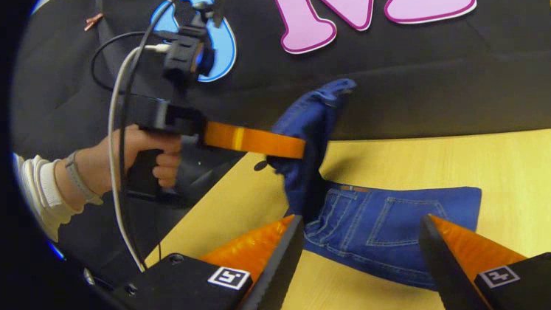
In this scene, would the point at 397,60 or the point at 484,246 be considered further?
the point at 397,60

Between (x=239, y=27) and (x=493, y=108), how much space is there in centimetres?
61.0

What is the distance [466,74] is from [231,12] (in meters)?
0.529

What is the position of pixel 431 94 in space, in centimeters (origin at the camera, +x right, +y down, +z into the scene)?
(30.9, -13.5, 38.0)

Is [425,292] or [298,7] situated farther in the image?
[298,7]

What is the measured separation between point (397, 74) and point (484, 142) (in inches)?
11.29

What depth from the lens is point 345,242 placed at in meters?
0.363

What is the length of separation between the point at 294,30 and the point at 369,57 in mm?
162

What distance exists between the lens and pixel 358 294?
30.3 cm

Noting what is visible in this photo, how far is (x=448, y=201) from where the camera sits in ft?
0.994

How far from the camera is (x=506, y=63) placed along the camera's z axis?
0.776 ft

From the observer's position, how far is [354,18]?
12.96 inches

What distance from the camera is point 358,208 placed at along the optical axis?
406 millimetres

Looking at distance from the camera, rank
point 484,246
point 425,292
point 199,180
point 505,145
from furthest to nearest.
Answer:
point 199,180 → point 505,145 → point 425,292 → point 484,246

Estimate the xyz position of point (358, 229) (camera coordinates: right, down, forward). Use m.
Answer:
(0.132, 0.149, 0.370)

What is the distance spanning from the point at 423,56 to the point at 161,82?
953 mm

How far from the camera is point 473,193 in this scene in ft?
0.928

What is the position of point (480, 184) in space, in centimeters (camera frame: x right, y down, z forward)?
(38.0, 8.6, 32.5)

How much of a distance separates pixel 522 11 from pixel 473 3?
0.329 feet

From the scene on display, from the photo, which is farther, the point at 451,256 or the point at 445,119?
the point at 445,119

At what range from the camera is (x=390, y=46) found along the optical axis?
1.108 ft

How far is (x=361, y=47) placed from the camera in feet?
1.215

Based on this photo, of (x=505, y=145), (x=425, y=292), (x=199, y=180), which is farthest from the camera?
(x=199, y=180)
